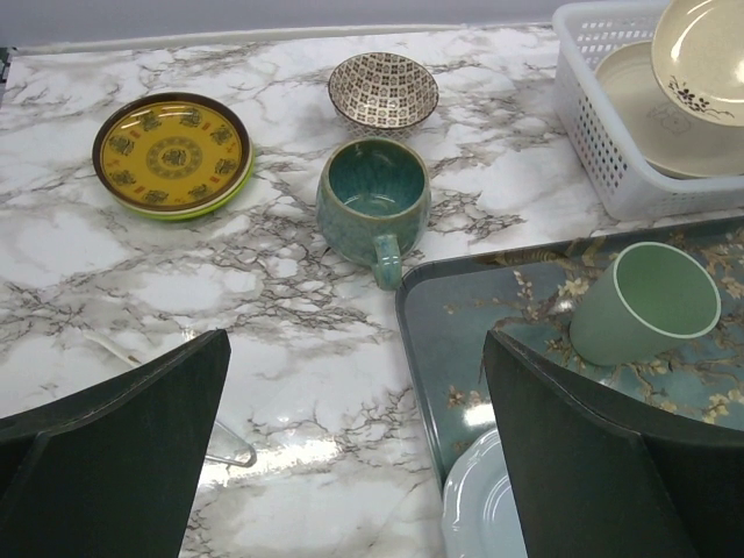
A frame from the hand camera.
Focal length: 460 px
<question>Is a leftward move in the image the correct choice for getting from the mug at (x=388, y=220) to the green cup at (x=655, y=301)?</question>
<answer>No</answer>
<question>In image pixel coordinates, with x growing rightward, does the green cup have a smaller x value than the mug?</question>
<answer>No</answer>
